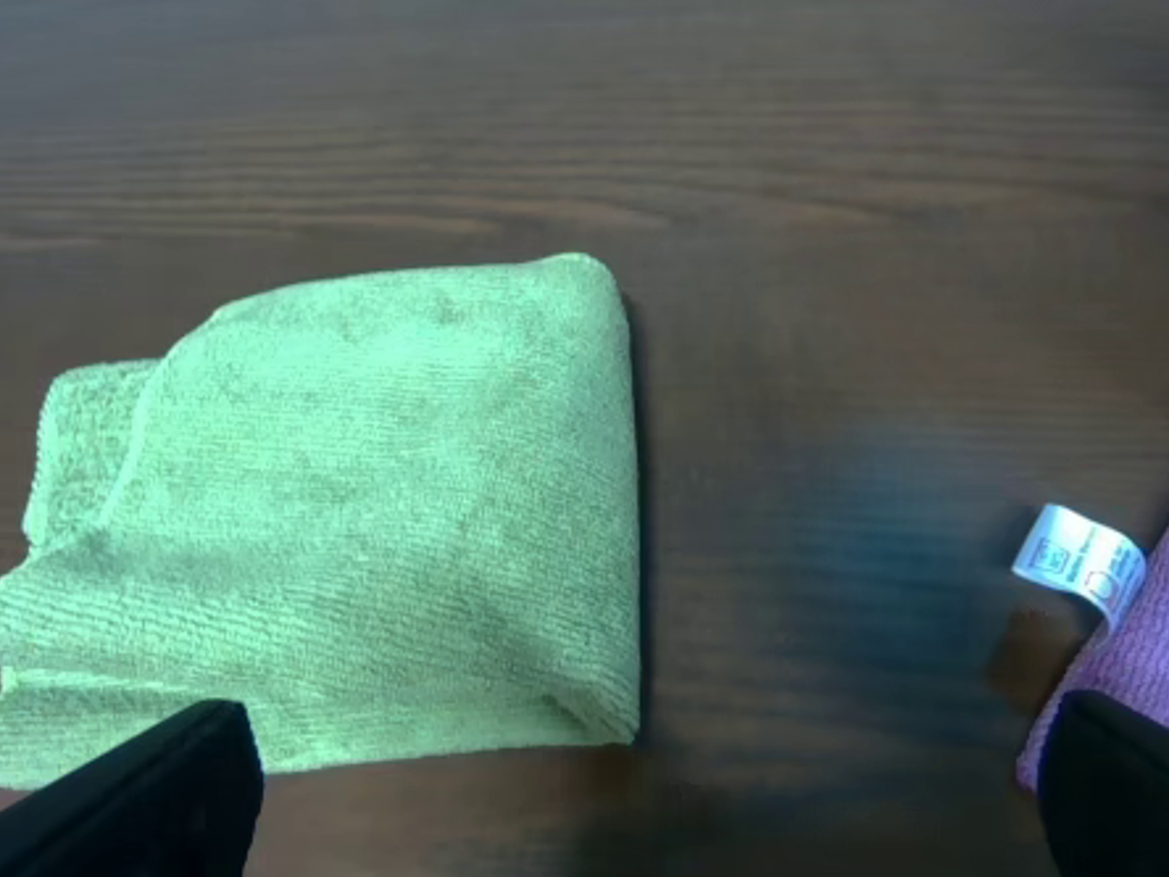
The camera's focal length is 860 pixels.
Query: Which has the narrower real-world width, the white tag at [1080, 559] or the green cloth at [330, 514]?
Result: The white tag.
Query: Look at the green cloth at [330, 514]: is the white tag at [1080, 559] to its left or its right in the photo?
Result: Right.
